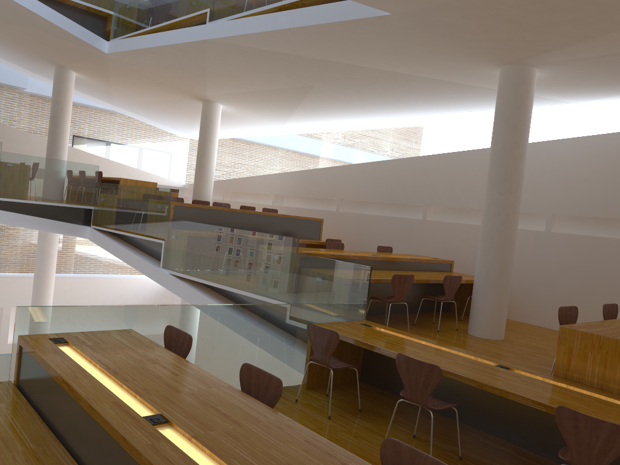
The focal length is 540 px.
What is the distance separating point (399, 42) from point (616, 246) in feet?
12.9

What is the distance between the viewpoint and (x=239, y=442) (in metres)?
2.25

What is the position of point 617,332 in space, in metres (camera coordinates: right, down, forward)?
(2.30, 0.74, 4.02)

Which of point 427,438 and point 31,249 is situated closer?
point 427,438

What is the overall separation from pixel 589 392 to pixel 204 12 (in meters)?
6.85

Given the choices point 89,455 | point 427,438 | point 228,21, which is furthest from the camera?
point 228,21

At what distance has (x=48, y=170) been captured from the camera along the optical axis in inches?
368

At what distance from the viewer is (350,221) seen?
10804 millimetres

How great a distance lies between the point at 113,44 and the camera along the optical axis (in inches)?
380

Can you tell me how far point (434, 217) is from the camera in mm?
9563

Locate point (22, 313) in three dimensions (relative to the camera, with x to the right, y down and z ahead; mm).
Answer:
(-1905, 536, 3561)

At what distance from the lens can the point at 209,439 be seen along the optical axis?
2.25m

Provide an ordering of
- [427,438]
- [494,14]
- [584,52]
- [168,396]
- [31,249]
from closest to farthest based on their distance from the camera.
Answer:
[168,396] < [427,438] < [494,14] < [584,52] < [31,249]

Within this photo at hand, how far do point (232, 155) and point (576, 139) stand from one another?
9.03 m

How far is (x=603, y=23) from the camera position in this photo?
4.79 meters

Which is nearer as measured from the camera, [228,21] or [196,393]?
[196,393]

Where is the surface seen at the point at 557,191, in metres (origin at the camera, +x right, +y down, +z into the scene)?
(3.57, -0.59, 7.74)

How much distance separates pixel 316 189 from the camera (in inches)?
458

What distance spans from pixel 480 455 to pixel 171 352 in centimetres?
233

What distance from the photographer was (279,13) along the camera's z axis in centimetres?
656

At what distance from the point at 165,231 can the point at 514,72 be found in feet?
17.4

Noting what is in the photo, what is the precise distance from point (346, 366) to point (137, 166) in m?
12.4

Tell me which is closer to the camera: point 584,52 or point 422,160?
point 584,52
